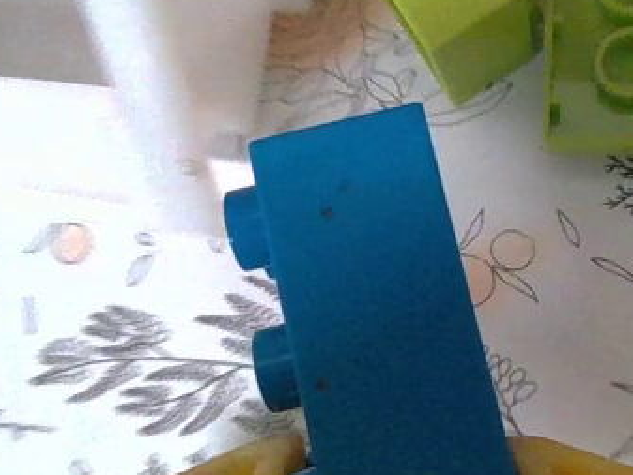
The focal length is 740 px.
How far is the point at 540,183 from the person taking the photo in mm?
140

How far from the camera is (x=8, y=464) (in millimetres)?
170

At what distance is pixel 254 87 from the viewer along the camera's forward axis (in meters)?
0.160

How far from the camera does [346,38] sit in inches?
6.19

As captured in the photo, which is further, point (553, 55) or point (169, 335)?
point (169, 335)

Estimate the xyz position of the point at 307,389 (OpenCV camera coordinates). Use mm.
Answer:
(-1, 15, 75)

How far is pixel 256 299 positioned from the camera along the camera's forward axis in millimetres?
156

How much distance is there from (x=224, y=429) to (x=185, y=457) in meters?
0.010

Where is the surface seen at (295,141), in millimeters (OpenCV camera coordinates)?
(-2, -10, 78)

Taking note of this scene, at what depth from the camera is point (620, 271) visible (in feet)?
0.436

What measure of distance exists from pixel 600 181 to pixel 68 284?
0.384ft

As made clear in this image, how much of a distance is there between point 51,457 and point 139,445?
0.021 meters

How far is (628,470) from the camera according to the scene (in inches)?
3.08

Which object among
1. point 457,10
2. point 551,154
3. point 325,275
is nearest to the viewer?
point 325,275

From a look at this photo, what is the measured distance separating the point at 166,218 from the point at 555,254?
0.236 ft

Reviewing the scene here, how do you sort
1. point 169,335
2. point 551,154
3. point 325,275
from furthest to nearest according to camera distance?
point 169,335, point 551,154, point 325,275

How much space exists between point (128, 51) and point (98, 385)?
0.278 feet

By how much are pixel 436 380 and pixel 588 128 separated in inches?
3.03

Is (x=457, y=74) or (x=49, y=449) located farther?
(x=49, y=449)

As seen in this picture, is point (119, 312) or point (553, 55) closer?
point (553, 55)

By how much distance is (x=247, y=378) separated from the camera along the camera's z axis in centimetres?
15.5

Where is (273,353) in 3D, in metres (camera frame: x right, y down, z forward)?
(-0.005, 0.013, 0.084)

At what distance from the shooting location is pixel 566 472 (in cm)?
7.9
